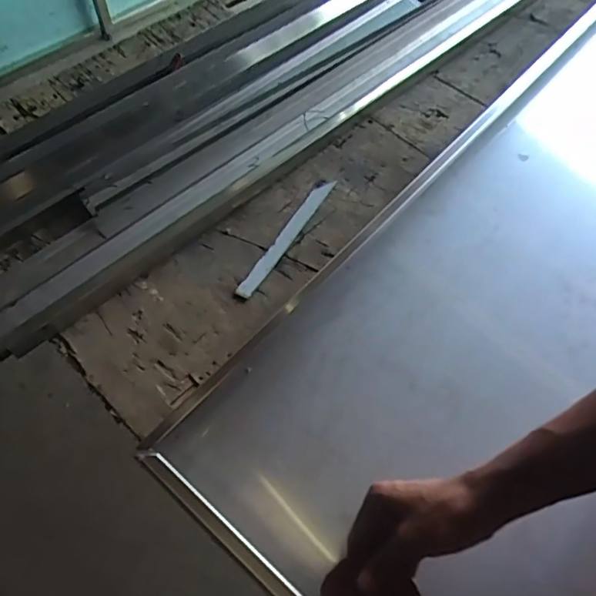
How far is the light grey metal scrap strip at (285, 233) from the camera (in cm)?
68.2
